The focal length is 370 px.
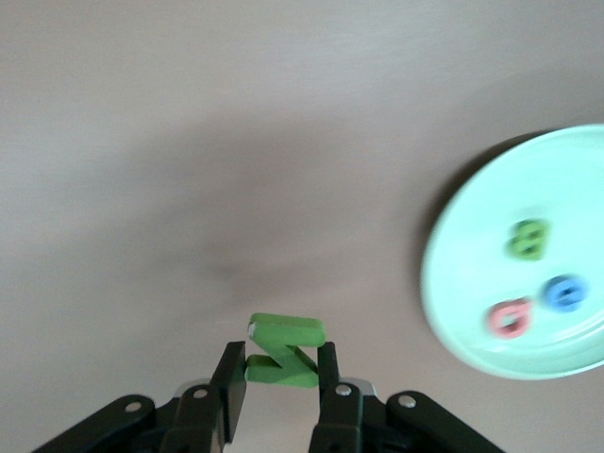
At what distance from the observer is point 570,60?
242mm

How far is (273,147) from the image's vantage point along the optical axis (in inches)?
10.20

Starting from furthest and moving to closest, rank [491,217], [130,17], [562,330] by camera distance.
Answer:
[562,330], [491,217], [130,17]

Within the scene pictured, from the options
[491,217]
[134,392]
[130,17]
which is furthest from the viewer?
[134,392]

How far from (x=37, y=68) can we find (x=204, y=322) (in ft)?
0.714

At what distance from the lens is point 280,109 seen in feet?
0.823

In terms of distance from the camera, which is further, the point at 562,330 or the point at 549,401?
the point at 549,401

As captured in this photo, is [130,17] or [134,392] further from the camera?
[134,392]

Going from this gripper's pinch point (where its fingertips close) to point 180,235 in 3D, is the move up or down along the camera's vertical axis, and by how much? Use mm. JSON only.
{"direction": "up", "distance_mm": 54}

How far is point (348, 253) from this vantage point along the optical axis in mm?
286

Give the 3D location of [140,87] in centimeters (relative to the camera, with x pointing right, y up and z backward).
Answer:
(-11.1, 9.5, -24.5)

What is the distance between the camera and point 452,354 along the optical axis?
318 millimetres

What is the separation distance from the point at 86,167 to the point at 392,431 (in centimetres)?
26.3

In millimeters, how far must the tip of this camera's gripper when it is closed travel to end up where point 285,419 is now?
214

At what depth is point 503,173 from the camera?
10.33 inches

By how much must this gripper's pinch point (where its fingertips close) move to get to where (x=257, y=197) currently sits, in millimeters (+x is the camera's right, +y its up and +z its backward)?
(-24, 82, -107)

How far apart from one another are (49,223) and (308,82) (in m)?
0.220

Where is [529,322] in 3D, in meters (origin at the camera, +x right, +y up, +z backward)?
(0.187, -0.078, -0.300)

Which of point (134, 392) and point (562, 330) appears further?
point (134, 392)

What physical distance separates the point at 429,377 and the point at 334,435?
0.895 feet

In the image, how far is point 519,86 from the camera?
0.810 feet

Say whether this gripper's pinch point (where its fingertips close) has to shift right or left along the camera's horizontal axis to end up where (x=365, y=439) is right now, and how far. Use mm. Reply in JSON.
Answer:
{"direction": "right", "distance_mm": 29}

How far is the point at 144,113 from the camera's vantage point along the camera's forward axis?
251 millimetres

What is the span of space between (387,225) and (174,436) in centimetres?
21.9

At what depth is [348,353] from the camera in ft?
1.040

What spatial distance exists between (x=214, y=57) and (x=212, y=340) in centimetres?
22.1

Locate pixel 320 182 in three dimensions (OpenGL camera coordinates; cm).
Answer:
(1.2, 3.3, -26.8)
